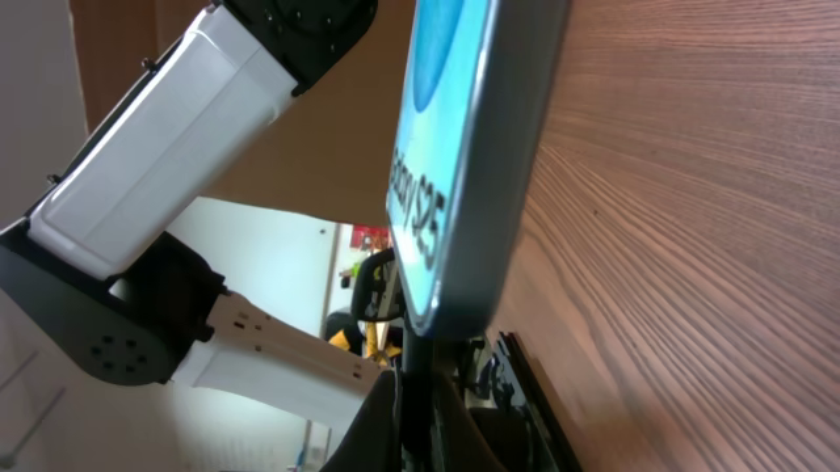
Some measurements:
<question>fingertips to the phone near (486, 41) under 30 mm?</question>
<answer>No</answer>
